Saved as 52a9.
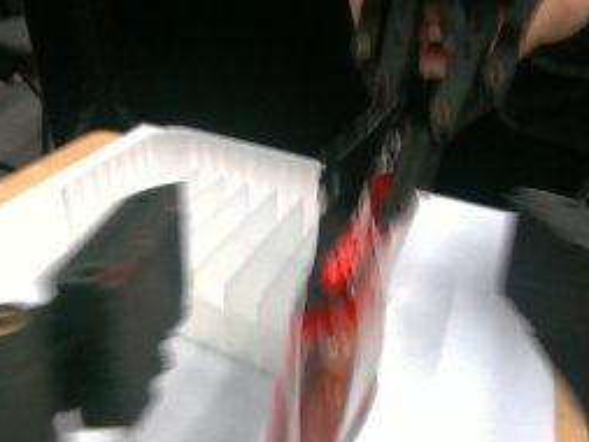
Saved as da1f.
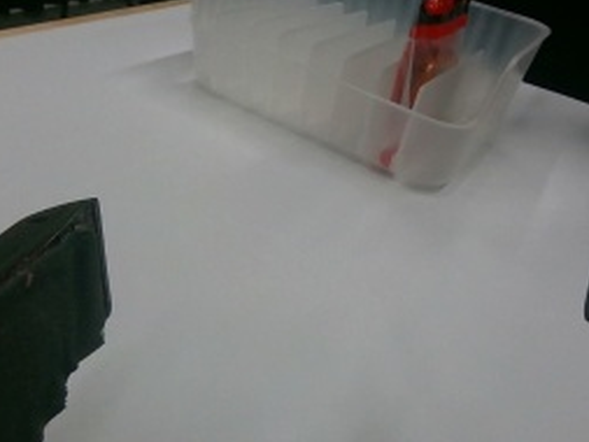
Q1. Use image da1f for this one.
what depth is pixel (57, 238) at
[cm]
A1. Around 7.6 cm

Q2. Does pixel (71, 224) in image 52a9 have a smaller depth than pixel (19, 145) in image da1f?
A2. No

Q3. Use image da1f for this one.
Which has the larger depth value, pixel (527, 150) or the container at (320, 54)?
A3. Pixel (527, 150)

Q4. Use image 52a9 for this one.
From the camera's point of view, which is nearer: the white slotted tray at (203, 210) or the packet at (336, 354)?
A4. The packet

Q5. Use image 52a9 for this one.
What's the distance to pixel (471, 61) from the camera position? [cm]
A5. Around 18.0 cm

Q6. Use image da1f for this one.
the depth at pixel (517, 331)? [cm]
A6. Around 23.8 cm

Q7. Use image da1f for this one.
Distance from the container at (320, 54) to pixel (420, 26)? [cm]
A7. Around 6.5 cm

